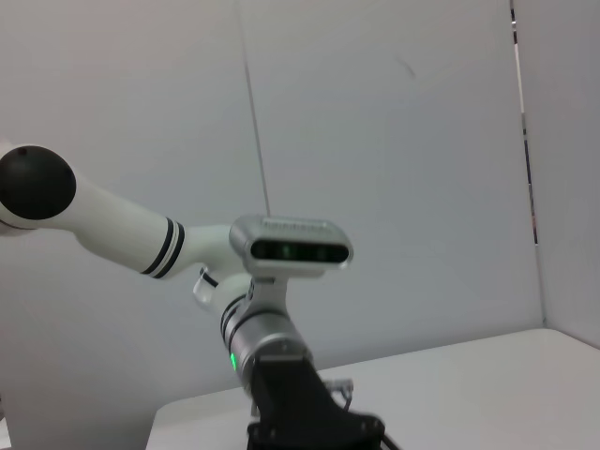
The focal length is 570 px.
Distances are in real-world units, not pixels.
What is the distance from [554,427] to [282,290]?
0.35 metres

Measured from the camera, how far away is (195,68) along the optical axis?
2.635 feet

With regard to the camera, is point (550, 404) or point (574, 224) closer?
point (550, 404)

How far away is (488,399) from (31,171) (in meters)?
0.56

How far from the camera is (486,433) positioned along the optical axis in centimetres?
61.6

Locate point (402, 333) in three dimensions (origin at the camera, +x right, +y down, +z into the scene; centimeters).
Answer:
(15.2, 16.9, 90.0)

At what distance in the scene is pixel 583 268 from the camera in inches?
32.35

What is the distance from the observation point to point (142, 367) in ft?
2.73

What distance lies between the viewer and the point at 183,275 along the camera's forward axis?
0.83 m

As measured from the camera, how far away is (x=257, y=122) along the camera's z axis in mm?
826

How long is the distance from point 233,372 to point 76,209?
459 mm

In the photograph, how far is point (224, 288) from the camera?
0.53 metres

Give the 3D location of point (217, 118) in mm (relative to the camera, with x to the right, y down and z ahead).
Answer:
(-127, -155, 816)

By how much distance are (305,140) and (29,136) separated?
0.38m

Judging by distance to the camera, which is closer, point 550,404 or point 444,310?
point 550,404

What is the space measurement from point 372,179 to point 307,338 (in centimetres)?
26.5

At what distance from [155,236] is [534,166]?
629 millimetres

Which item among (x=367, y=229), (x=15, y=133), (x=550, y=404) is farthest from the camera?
(x=367, y=229)

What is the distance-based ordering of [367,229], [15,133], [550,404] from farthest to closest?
[367,229] → [15,133] → [550,404]

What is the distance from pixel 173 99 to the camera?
0.80m

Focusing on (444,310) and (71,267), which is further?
(444,310)

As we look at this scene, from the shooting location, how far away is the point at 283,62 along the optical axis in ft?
2.70

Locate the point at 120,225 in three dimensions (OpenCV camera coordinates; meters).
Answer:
(-0.160, -0.001, 0.491)
